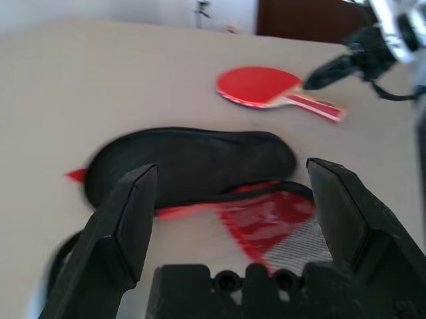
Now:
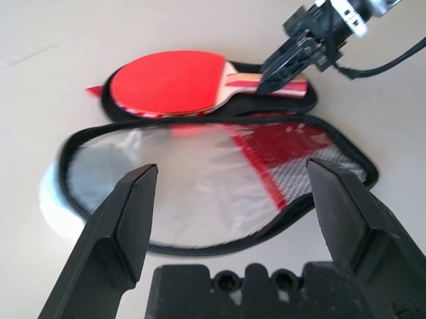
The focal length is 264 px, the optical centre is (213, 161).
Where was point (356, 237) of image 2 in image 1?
on the gripper
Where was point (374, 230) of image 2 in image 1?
on the gripper
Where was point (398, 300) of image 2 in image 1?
on the gripper
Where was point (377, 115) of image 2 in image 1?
hidden
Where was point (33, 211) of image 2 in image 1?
out of view
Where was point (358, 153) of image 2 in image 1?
hidden
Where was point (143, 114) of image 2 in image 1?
hidden
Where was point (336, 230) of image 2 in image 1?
on the gripper
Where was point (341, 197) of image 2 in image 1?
on the gripper
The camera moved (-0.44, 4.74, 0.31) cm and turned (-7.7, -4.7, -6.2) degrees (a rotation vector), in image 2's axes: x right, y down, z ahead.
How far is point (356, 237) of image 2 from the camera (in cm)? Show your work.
Same point in image 1: it moves with the camera, so can't triangulate
Depth by eye ≈ 7.7 cm
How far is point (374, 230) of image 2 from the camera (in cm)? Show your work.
Same point in image 1: it moves with the camera, so can't triangulate
Depth by eye ≈ 7.1 cm
